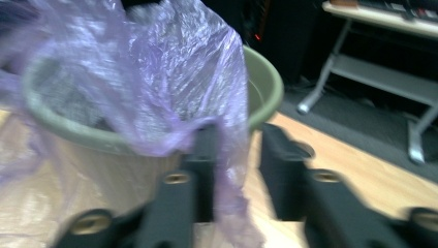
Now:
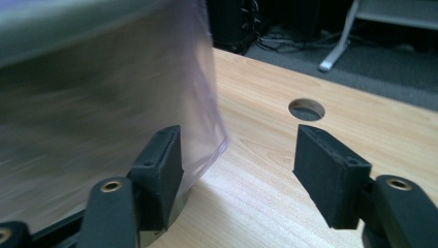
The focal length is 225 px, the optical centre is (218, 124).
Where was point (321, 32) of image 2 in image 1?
[301, 78]
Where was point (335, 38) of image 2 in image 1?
[312, 86]
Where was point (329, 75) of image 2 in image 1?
[305, 118]
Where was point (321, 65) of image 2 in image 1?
[300, 108]
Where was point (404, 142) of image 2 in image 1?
[367, 181]
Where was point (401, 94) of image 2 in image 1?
[363, 141]
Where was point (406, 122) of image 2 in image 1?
[369, 167]
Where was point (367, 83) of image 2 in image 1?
[336, 128]
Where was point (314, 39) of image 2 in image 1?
[295, 84]
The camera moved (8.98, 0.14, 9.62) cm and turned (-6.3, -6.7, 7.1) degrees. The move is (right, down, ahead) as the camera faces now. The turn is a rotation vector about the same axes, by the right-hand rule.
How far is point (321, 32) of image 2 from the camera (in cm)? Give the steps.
Match in image 1: (301, 78)
Lens distortion: small
With the camera's turn undone = (301, 78) rotated by (6.3, 6.7, -7.1) degrees = (327, 36)
Shift in x = 327 - 321 = 6 px, too small to triangulate
Depth by eye ≈ 177.2 cm
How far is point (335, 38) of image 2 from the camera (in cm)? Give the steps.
Match in image 1: (312, 86)
Lens distortion: small
With the camera's turn undone = (312, 86) rotated by (6.3, 6.7, -7.1) degrees = (340, 43)
Shift in x = 340 - 335 = 5 px, too small to triangulate
Depth by eye ≈ 175.0 cm
